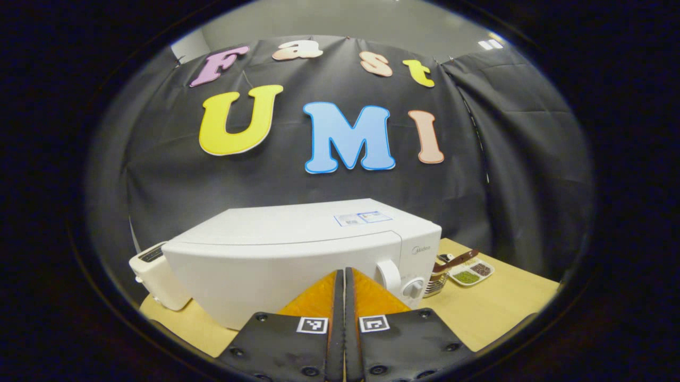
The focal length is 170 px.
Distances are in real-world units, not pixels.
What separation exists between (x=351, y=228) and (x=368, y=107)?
1.983 feet

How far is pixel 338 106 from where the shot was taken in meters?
0.588

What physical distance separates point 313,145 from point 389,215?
0.403 meters

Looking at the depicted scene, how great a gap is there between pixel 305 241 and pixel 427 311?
165 mm

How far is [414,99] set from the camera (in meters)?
0.690

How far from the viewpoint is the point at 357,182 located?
61.2cm

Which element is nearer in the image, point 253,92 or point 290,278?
point 290,278

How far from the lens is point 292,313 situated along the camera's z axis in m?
0.076

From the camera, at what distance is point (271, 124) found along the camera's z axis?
52.3 cm

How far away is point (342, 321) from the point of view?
69 millimetres

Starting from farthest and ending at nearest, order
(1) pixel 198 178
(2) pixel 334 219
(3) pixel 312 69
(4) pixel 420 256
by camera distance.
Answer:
(3) pixel 312 69 → (1) pixel 198 178 → (2) pixel 334 219 → (4) pixel 420 256

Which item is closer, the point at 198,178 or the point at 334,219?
the point at 334,219

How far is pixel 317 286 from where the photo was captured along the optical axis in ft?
0.391

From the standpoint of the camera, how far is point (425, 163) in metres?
0.687

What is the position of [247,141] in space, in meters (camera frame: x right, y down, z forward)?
(-0.317, -0.206, 0.495)

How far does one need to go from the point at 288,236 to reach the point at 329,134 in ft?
1.577

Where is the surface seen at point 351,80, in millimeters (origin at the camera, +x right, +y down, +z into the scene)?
(53, -585, 604)

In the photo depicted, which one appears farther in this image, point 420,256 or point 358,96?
point 358,96

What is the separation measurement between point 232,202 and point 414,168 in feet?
2.368

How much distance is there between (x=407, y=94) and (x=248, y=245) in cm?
94.3

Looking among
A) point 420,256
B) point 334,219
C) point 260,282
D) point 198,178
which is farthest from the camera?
point 198,178

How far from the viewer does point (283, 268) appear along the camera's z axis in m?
0.168

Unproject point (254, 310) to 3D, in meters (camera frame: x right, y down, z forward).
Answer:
(-0.124, 0.192, 0.166)
